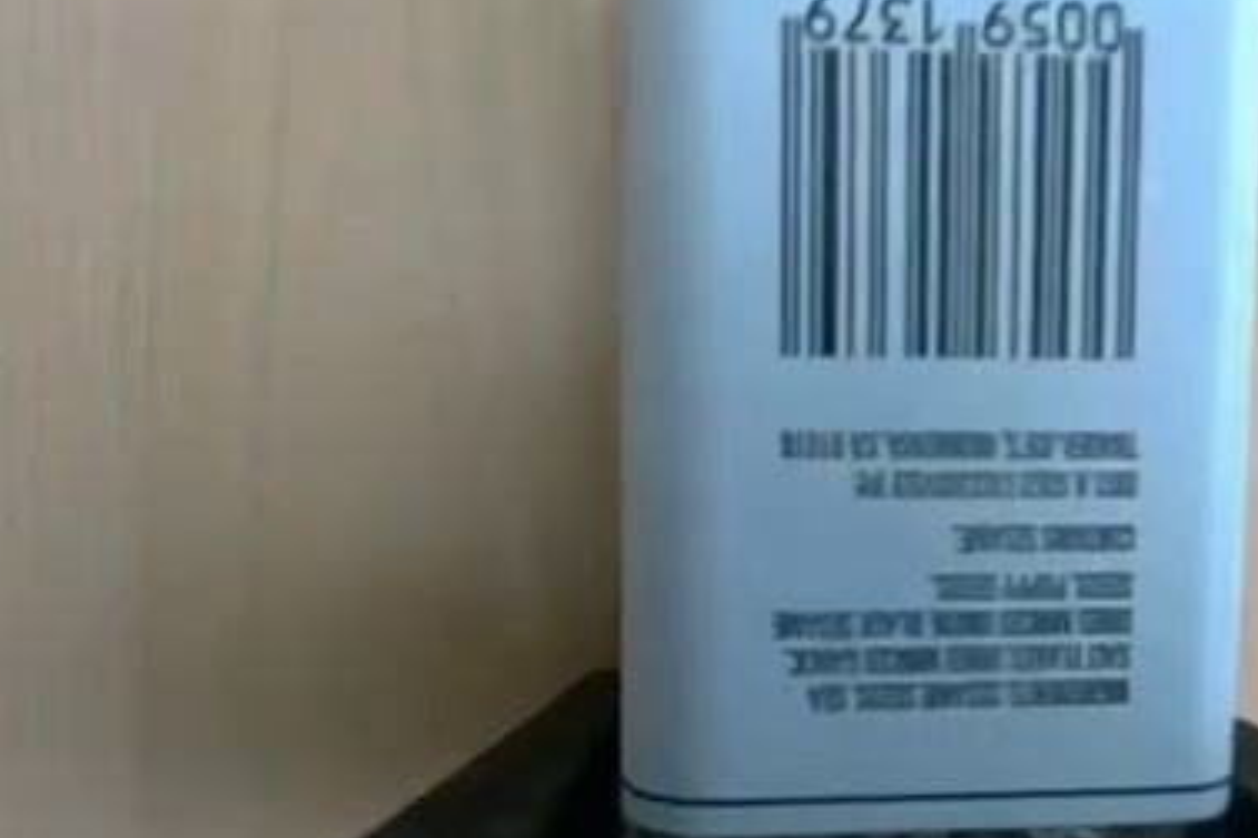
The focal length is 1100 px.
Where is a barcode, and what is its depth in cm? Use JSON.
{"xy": [962, 168], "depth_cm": 6.6}
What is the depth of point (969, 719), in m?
0.070
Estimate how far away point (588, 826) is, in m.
0.086
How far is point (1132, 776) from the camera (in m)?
0.071
